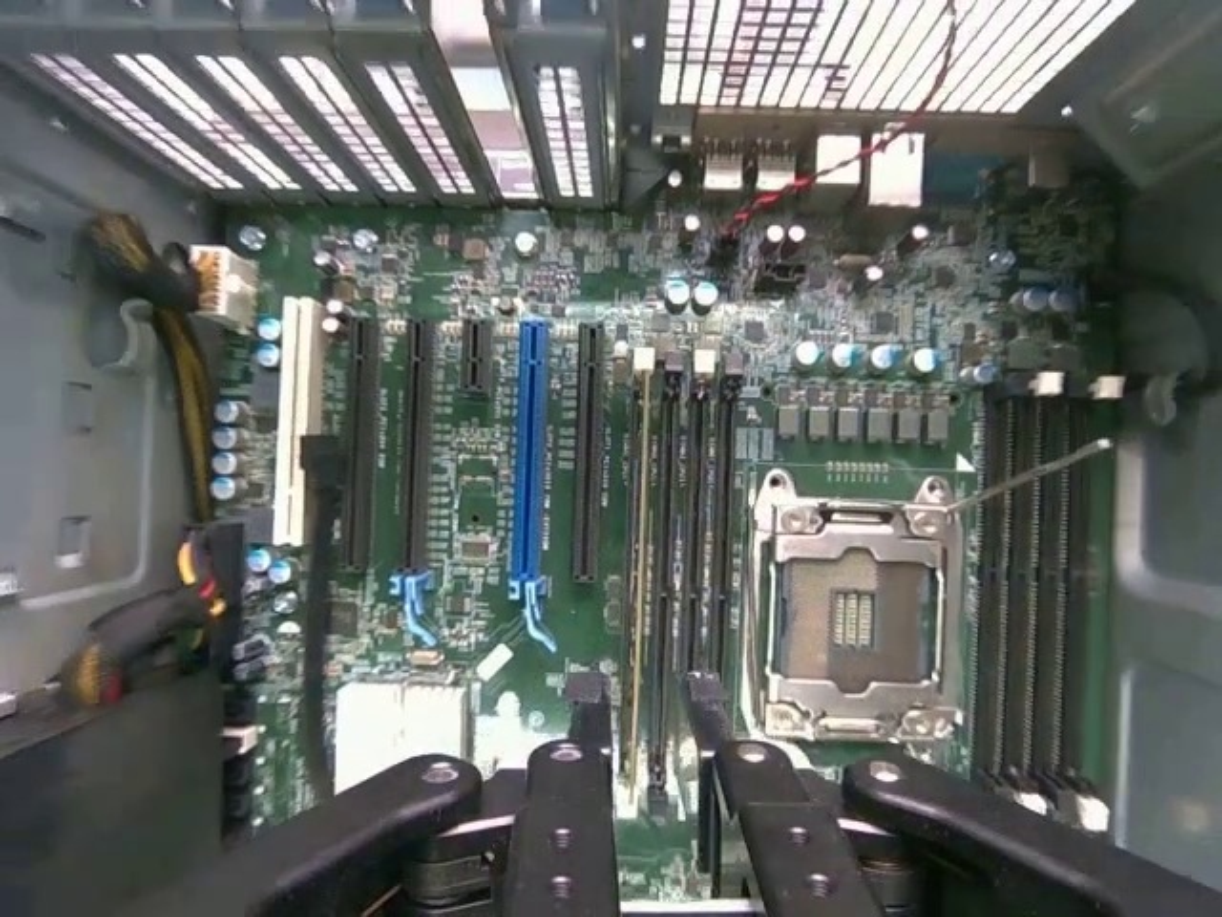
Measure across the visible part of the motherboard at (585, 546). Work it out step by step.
True size ≈ 30.6 cm
Endpoints: (247, 565), (1109, 518)
Apparent size = √((1109 - 247)² + (565 - 518)²) = 863 px
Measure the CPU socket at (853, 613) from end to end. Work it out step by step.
True size ≈ 8.5 cm
Endpoints: (850, 741), (856, 498)
Apparent size = √((856 - 850)² + (741 - 498)²) = 243 px
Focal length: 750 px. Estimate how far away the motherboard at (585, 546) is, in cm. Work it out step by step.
Depth = focal length × true size / apparent size = 750 × 30.6 / 863 = 26.6 cm
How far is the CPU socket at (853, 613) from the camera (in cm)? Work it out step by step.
Depth = focal length × true size / apparent size = 750 × 8.5 / 243 = 26.2 cm
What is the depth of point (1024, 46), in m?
0.20
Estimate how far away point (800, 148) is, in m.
0.25
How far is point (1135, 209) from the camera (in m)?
0.26
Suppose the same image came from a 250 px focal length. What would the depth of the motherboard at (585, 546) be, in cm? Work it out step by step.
Depth = focal length × true size / apparent size = 250 × 30.6 / 863 = 8.9 cm
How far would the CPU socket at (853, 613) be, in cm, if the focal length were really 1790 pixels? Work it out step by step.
Depth = focal length × true size / apparent size = 1790 × 8.5 / 243 = 62.6 cm
